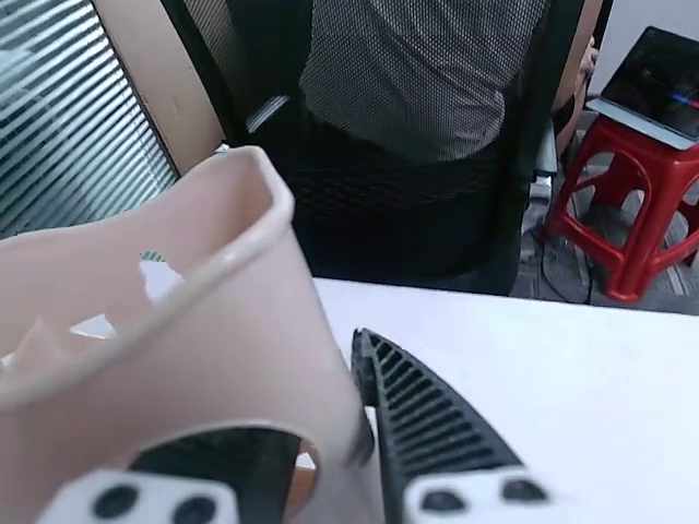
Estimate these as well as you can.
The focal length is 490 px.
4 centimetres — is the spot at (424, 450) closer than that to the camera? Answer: no
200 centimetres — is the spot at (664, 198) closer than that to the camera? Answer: yes
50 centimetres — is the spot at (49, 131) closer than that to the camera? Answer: no
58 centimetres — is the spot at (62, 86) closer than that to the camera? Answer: no
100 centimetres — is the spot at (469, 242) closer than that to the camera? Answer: yes
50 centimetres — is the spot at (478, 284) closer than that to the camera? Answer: no
